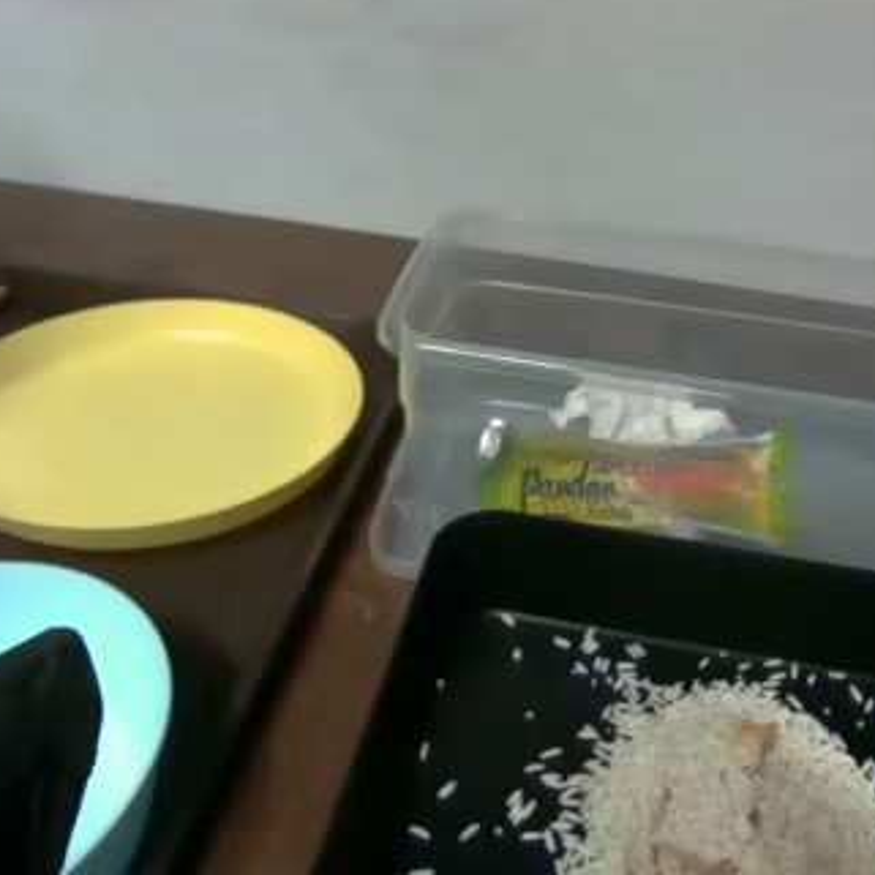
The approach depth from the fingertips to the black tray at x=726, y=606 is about 0.17 m.
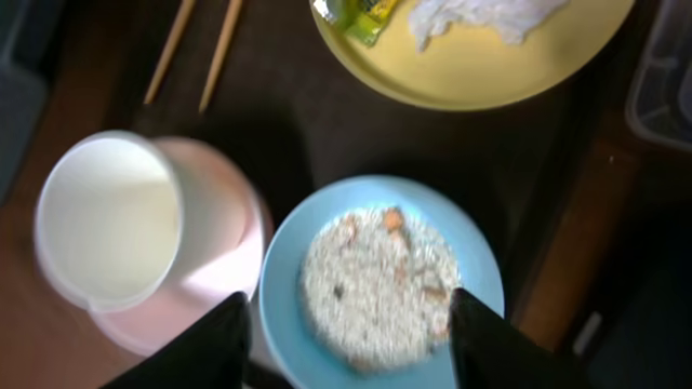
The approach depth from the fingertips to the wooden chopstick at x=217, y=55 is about 0.19 m.
